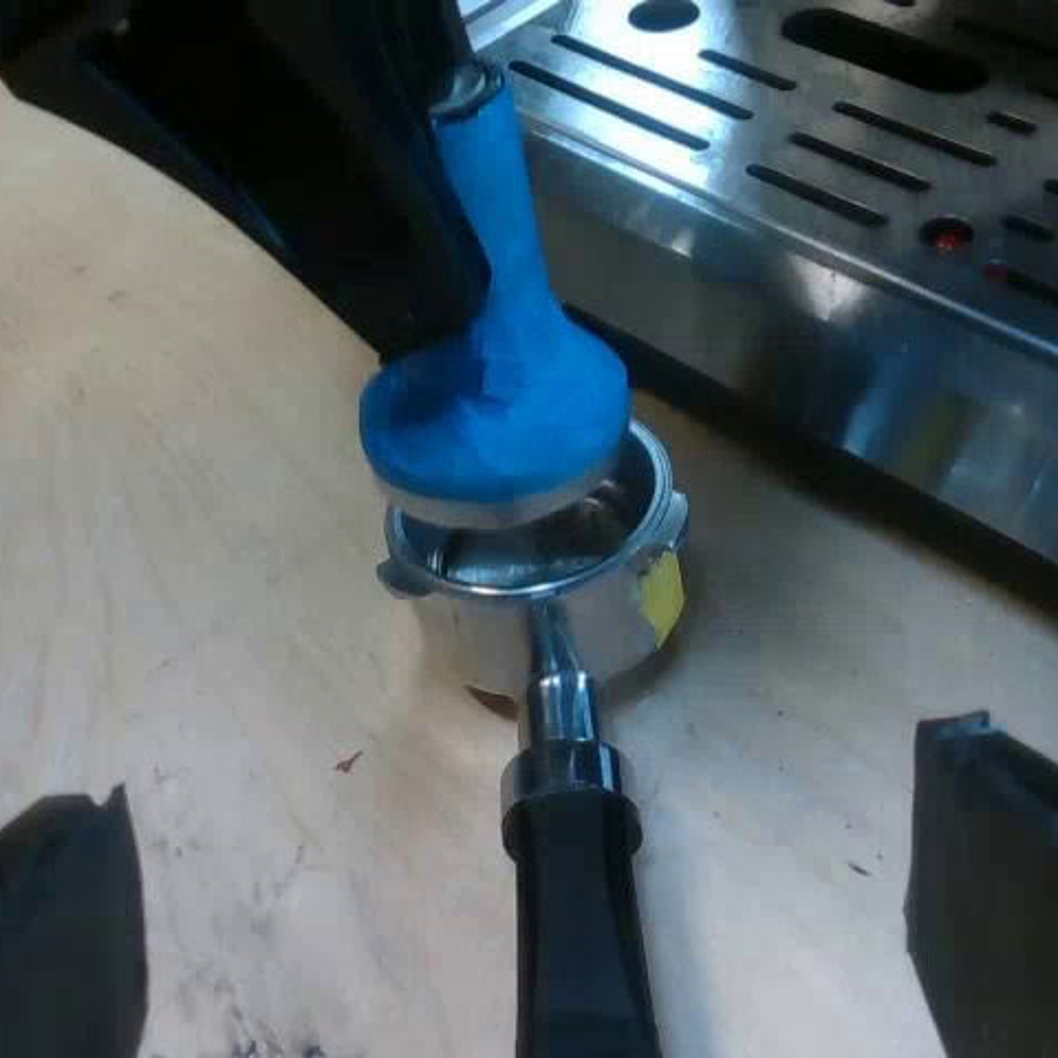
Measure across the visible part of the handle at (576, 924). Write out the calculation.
Real span: about 2.0 cm
Edges: (517, 928), (638, 921)
Apparent span = sqrt((638 - 517)^2 + (928 - 921)^2) = 121 px
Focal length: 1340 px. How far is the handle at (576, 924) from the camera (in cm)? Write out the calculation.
Distance = focal length * real span / apparent span = 1340 * 2.0 / 121 = 22.1 cm
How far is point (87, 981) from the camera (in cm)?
9.6
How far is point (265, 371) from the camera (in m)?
0.371
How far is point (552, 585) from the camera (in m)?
0.251
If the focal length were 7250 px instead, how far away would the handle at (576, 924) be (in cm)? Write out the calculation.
Distance = focal length * real span / apparent span = 7250 * 2.0 / 121 = 119.8 cm
